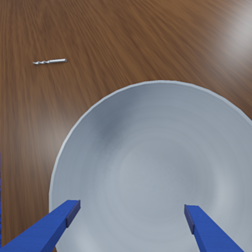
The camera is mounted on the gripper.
For the log: distance between pixel (112,38) and the bowl seen at (166,169)?
[a] 0.13 m
[b] 0.49 m
[c] 0.26 m
c
I need to know which of pixel (137,72) and the bowl seen at (166,169) is farther from the camera.
[a] the bowl seen at (166,169)
[b] pixel (137,72)
b
Range to pixel (64,59)?
[a] 0.64 m
[b] 0.30 m
[c] 0.14 m
[d] 0.07 m
b
What is the distance between the camera and pixel (112,38)?
[a] 0.29 m
[b] 0.42 m
a
How far does the camera sit from pixel (167,195)?
[a] 0.06 m
[b] 0.04 m
[c] 0.15 m
[d] 0.10 m
c
please estimate depth for pixel (88,203)
[a] 0.59 m
[b] 0.16 m
[c] 0.31 m
b
Which is nearer to the camera, would you say: pixel (201,104) or pixel (77,69)?
[a] pixel (201,104)
[b] pixel (77,69)
a
Based on this photo, what's the distance between pixel (137,72) and pixel (64,59)?
[a] 0.33 m
[b] 0.15 m
b
